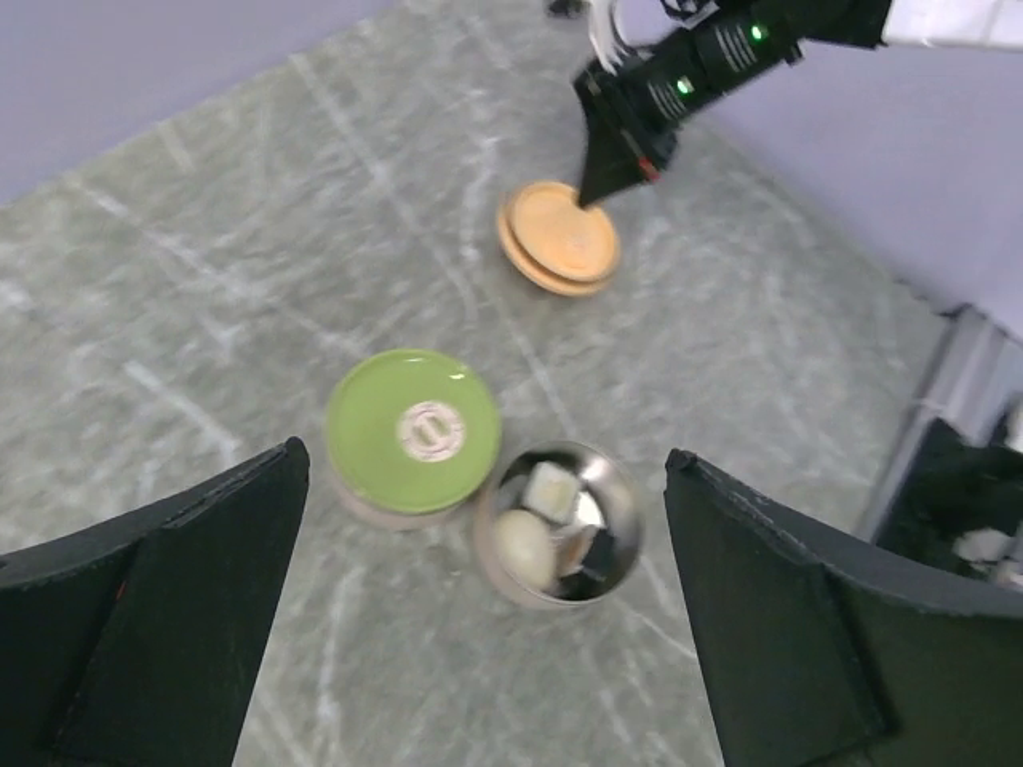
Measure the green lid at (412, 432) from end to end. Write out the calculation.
Physical span ≈ 11.4 cm
Opposite edges: (326, 432), (499, 432)
Apparent span = 499 - 326 = 173 px
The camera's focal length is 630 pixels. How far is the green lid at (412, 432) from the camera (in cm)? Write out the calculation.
Distance from the camera = focal length · physical span / apparent span = 630 · 11.4 / 173 = 41.5 cm
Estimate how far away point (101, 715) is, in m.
0.08
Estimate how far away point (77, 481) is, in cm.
41.4
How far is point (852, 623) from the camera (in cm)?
6.8
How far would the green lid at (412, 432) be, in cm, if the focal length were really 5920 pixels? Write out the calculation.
Distance from the camera = focal length · physical span / apparent span = 5920 · 11.4 / 173 = 390.1 cm
